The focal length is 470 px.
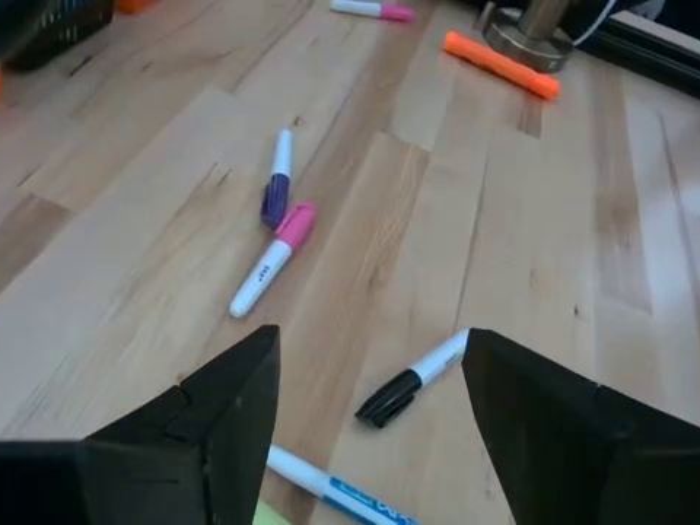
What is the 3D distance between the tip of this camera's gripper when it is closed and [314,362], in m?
0.136

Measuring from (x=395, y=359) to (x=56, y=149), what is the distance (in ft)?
0.773

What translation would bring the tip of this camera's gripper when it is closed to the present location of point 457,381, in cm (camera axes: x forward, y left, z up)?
(14.6, -5.1, -4.4)

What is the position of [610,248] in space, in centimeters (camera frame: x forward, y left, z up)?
(35.5, -19.2, 1.0)

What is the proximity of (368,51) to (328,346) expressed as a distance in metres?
0.304

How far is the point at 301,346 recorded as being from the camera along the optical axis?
9.59 inches

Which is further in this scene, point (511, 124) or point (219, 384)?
point (511, 124)

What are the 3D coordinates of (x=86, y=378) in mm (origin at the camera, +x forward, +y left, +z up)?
(206, 118, -52)

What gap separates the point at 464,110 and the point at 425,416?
283 millimetres

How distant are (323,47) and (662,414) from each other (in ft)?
1.367

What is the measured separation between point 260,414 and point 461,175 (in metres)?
0.308

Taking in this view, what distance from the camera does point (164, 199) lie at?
276 mm

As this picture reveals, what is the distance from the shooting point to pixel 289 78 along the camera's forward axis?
0.380m

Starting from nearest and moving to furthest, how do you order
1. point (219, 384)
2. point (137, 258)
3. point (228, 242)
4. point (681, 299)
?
point (219, 384) → point (137, 258) → point (228, 242) → point (681, 299)

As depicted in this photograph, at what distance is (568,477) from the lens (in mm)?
70

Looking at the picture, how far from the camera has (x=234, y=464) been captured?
0.071 metres

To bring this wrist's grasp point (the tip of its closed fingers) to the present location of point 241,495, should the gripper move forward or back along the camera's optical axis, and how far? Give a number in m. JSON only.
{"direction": "back", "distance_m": 0.034}

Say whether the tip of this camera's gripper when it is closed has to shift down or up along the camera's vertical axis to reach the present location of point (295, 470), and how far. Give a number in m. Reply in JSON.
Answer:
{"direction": "down", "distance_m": 0.069}

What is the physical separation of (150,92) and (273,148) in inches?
3.81

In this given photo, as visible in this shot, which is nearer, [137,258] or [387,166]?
[137,258]

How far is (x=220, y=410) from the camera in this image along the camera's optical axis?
0.214ft

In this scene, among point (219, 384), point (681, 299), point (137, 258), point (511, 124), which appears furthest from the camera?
point (511, 124)

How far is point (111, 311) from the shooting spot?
22.7cm

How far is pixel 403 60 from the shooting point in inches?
17.41

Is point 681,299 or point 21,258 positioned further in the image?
point 681,299

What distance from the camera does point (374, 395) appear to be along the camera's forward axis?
22.9cm

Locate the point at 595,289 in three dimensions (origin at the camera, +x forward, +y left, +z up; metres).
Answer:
(0.326, -0.167, -0.018)
